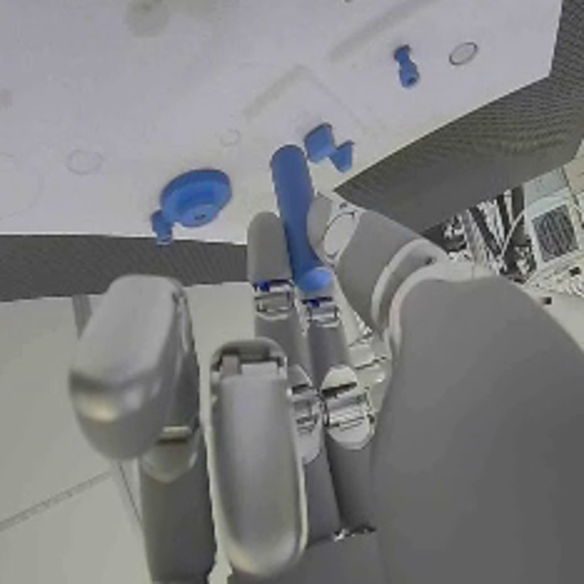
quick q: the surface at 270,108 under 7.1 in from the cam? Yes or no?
no
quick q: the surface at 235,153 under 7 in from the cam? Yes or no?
no
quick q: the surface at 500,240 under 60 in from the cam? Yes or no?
yes
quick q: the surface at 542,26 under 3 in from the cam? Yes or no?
no
